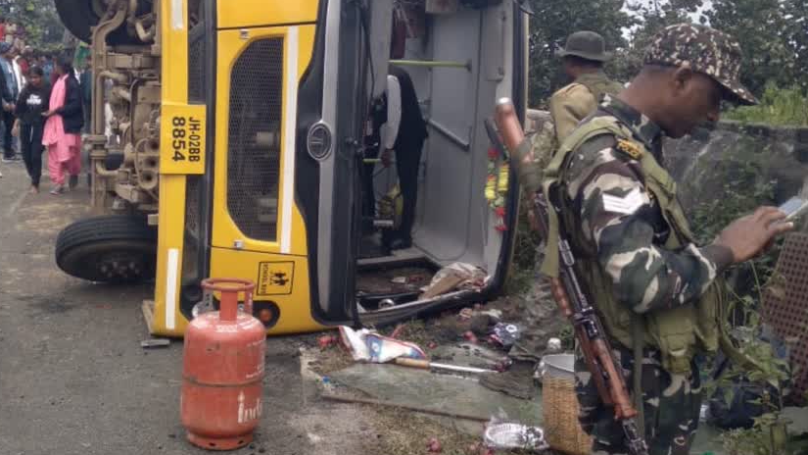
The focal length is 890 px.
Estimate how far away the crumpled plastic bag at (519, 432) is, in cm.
407.8
